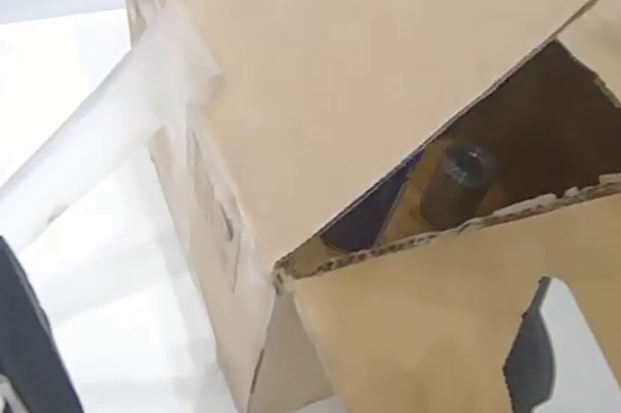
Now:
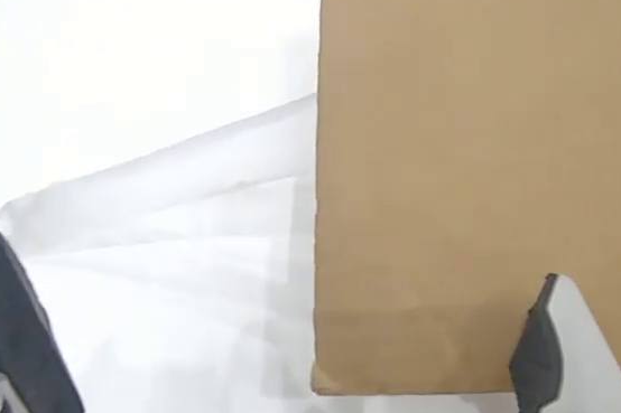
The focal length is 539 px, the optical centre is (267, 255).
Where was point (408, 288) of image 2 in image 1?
hidden
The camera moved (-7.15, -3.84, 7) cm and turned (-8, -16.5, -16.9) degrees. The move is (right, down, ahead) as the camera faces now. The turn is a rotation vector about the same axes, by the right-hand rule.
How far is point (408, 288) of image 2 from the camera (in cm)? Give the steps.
Same point in image 1: hidden, so can't triangulate
Depth by eye: about 15.2 cm
